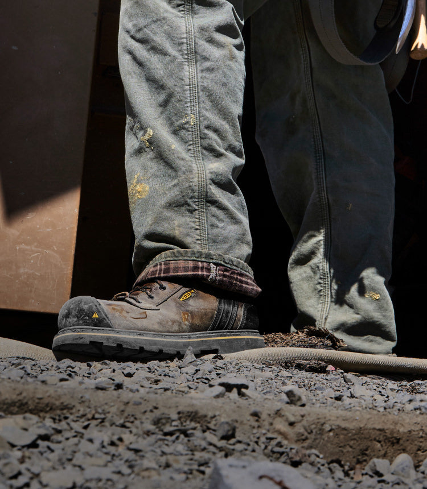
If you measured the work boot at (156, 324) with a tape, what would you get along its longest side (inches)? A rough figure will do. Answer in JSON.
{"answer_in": 12}
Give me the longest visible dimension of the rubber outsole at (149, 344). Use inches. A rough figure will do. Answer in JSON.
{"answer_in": 12}
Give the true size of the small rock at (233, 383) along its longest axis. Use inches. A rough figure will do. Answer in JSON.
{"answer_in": 2}
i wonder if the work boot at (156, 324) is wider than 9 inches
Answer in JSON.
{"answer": false}
